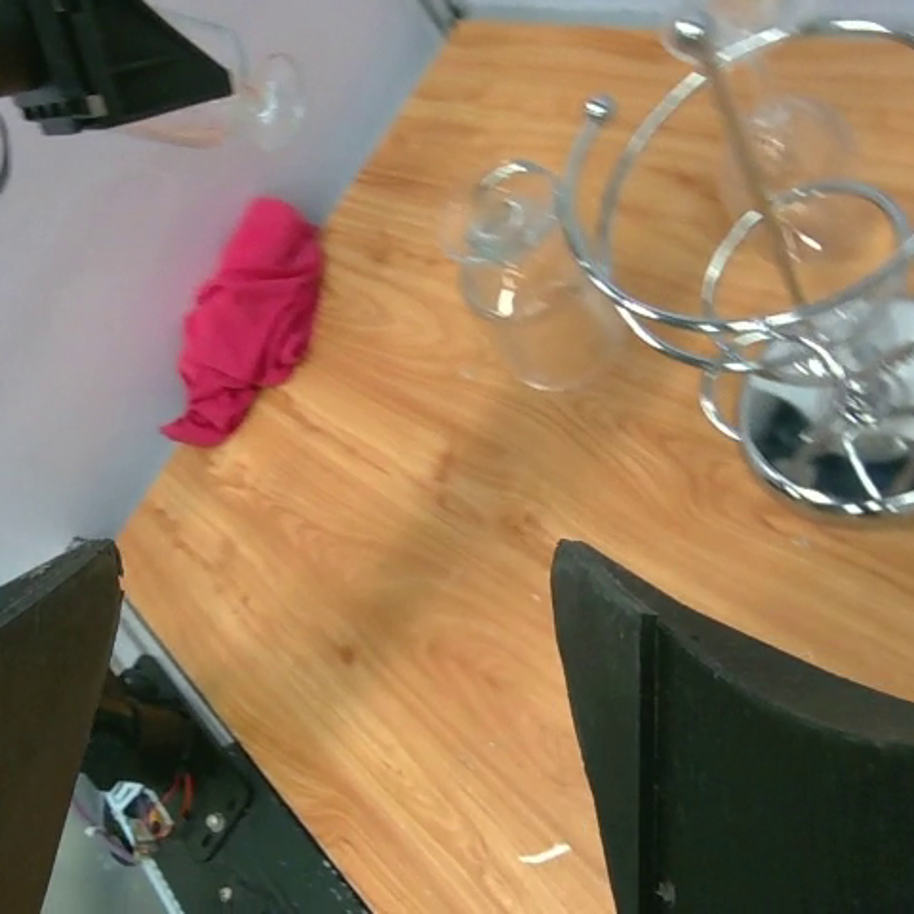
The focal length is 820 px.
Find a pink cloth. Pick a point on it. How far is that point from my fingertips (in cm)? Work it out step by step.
Where the fingertips would meet: pixel (332, 560), depth ≈ 14.9 cm
Pink cloth: pixel (246, 328), depth ≈ 81.5 cm
Forward = object depth - fingertip depth = 81.5 - 14.9 = 66.6 cm
Right of the fingertips ≈ -11.2 cm
Down from the fingertips ≈ -14.2 cm
Straight-line distance = √(forward² + right² + down²) = √(66.6² + (-11.2)² + (-14.2)²) = 69.0 cm
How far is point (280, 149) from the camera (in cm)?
87.5
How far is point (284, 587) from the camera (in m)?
0.70
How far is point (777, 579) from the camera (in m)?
0.48
